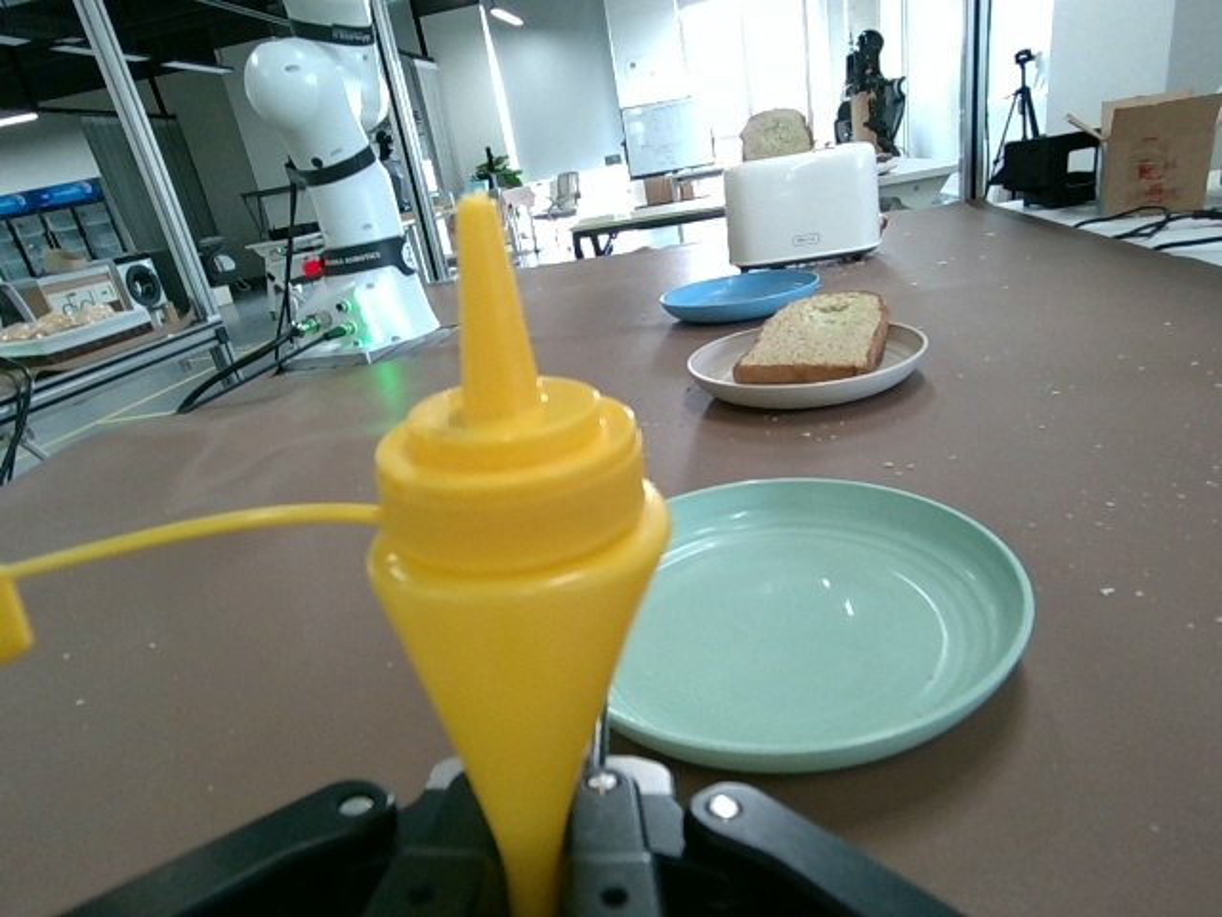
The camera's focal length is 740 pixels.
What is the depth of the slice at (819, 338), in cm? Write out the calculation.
Real size ≈ 10.8 cm
Edges: (758, 338), (884, 338)
Size in the image = 884 - 758 = 126 px
Depth = focal length × real size / size in the image = 740 × 10.8 / 126 = 63.4 cm
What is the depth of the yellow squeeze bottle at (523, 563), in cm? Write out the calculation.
Real size ≈ 3.3 cm
Edges: (383, 522), (639, 598)
Size in the image = √((639 - 383)² + (598 - 522)²) = 267 px
Depth = focal length × real size / size in the image = 740 × 3.3 / 267 = 9.1 cm
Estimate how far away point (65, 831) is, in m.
0.284
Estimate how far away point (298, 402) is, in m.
0.858
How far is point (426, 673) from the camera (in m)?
0.093
